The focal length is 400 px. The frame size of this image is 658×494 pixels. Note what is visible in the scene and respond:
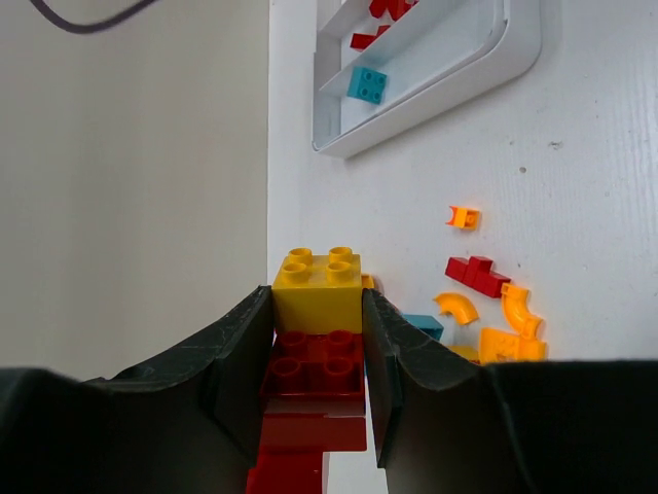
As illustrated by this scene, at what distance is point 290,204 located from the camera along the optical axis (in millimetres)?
630

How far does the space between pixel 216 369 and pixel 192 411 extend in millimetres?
15

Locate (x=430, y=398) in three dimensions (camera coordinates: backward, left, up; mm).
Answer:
(-44, -11, -16)

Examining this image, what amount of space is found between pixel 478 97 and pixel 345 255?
0.247 metres

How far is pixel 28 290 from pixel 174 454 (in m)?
0.576

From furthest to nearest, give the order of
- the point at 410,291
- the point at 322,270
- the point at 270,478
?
1. the point at 410,291
2. the point at 322,270
3. the point at 270,478

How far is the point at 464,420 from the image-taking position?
0.141 ft

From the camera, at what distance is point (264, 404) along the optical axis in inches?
4.48

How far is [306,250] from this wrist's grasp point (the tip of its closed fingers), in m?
0.022

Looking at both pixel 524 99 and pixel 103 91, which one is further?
pixel 103 91

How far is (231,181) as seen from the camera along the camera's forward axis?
2.224ft

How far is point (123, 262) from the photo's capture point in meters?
0.573

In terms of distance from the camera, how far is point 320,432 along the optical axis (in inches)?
4.47

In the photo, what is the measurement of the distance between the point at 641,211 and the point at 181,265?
1.855 feet

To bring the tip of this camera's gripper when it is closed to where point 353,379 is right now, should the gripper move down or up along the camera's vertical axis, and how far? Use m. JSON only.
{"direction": "down", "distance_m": 0.020}

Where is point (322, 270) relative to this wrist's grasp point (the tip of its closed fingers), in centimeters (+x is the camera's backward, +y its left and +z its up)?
(-0.2, -0.2, 1.0)

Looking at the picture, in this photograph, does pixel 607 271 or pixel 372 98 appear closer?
pixel 607 271

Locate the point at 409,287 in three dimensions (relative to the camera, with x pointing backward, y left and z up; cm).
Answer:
(-39.3, -7.6, -3.4)

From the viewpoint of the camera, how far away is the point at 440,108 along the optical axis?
0.354 m

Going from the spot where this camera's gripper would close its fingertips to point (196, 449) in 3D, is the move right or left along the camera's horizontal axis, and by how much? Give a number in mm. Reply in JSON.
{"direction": "left", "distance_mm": 17}

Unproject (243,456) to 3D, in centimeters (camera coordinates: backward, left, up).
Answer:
(-9.6, 2.1, -4.9)

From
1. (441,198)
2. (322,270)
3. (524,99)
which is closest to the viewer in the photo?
(322,270)

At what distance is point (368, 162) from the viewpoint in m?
0.460

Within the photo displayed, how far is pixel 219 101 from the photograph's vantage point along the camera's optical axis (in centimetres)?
67.9

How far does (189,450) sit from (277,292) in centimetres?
7.6

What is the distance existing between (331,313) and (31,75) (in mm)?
617
